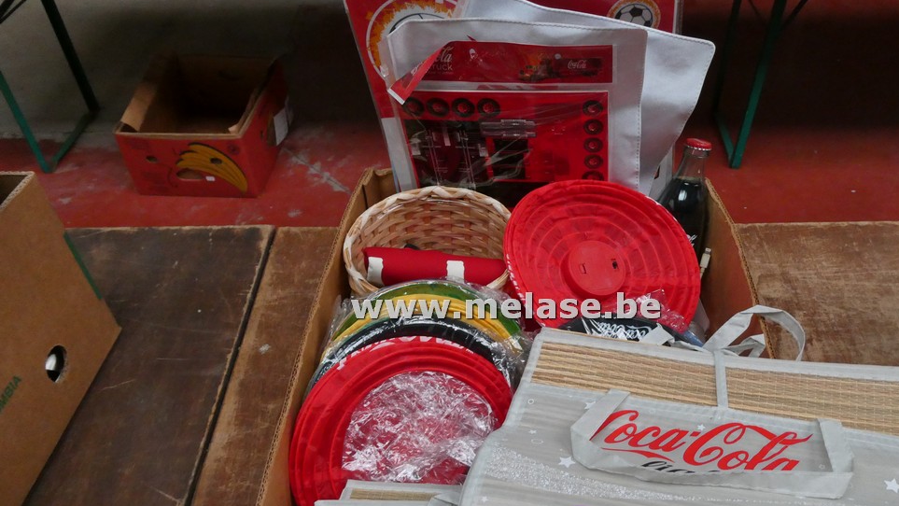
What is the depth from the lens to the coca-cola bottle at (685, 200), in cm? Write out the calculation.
Edges: (705, 140), (699, 261)
Physical span parallel to the image plane ≈ 14.6 cm
Span in pixels = sqrt((705 - 699)^2 + (261 - 140)^2) = 121 px
Focal length ≈ 700 px
Depth = focal length * physical span / span in pixels = 700 * 14.6 / 121 = 84.5 cm
